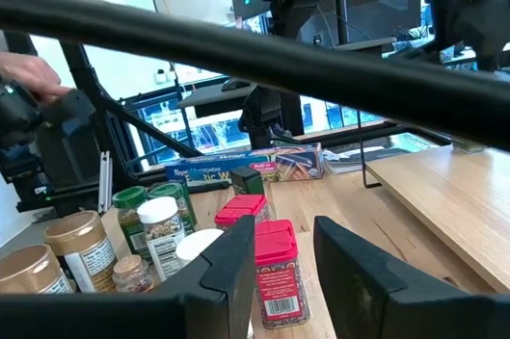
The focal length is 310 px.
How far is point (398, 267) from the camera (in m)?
0.068
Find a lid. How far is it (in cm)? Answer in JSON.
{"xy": [157, 210], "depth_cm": 34.6}
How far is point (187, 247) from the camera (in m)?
0.257
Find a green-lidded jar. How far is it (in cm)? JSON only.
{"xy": [129, 198], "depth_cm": 40.8}
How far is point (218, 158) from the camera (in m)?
0.661
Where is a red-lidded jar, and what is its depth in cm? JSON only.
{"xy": [281, 297], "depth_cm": 28.2}
